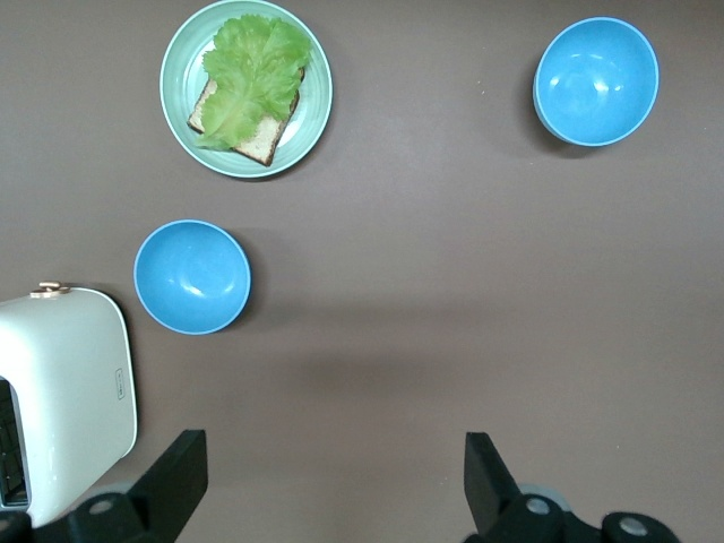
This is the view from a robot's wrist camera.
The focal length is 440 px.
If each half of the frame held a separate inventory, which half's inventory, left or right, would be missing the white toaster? Right
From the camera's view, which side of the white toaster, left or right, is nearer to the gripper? Right
